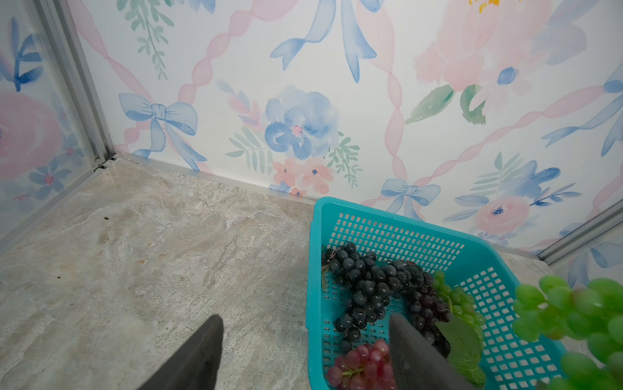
camera view, up or down, to get the fingers pointed at the teal basket located at <516, 362>

down

Along the approach direction, how far must the gripper still advance to reach the green leaf located at <435, 102>? Use inches. Round it. Just the number.

15

How far past the fingertips, in the pointing direction, is the teal basket located at <516, 362>? Use inches. Round it. Just the number.

5

Checking alignment with the green leaf located at <435, 102>: does the arm go left or right?

right

